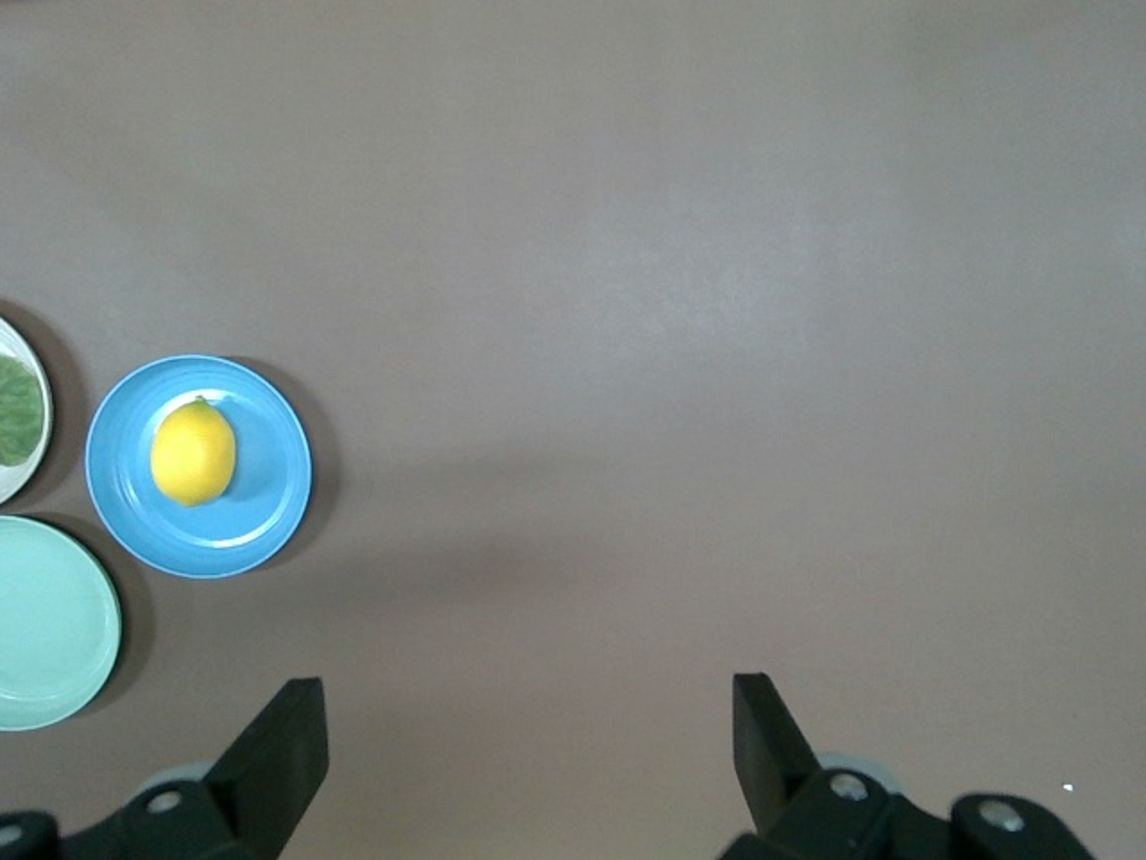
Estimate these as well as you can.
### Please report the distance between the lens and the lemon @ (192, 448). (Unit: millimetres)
Depth: 562 millimetres.

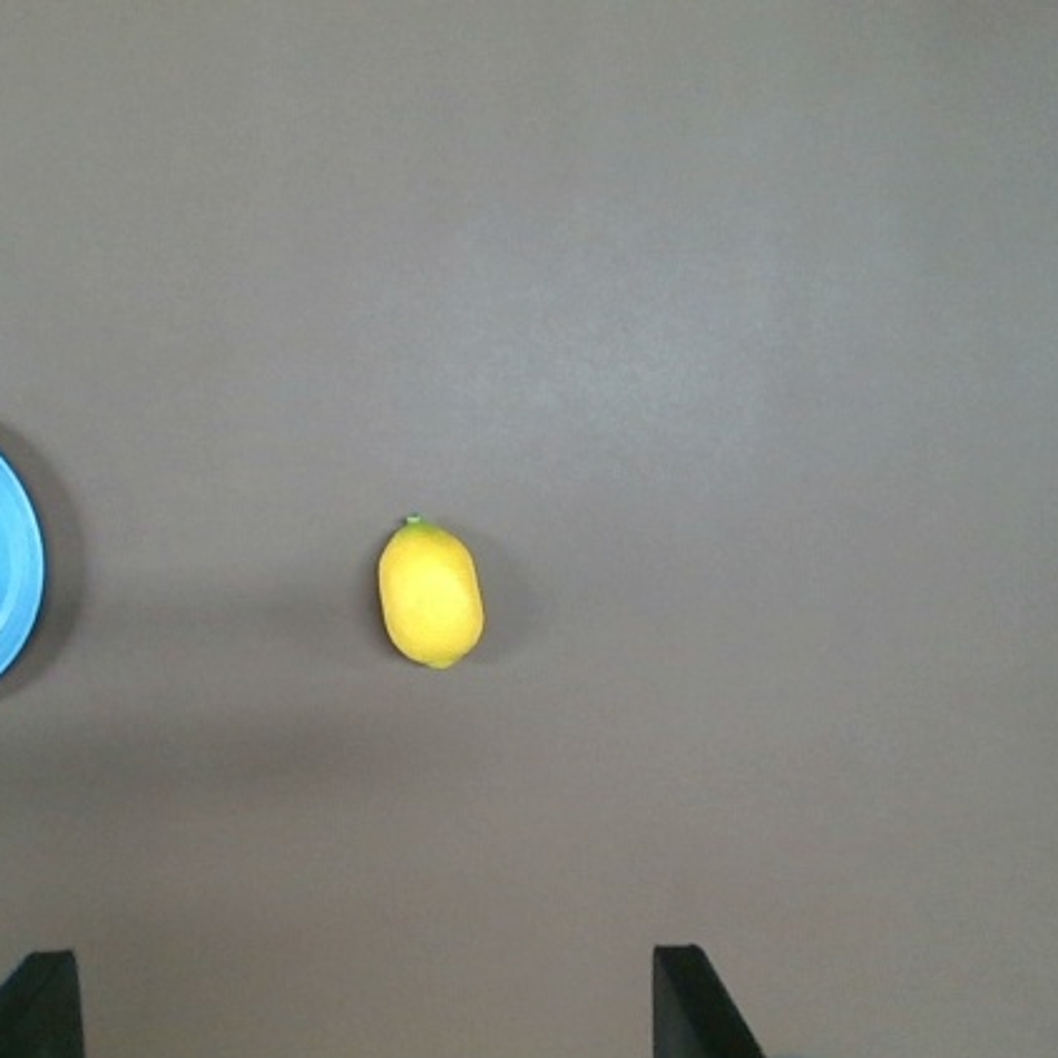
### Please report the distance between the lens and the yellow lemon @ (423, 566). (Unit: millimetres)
Depth: 568 millimetres.

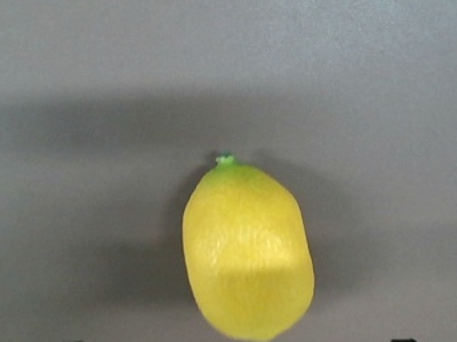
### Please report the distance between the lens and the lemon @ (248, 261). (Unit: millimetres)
Depth: 228 millimetres.

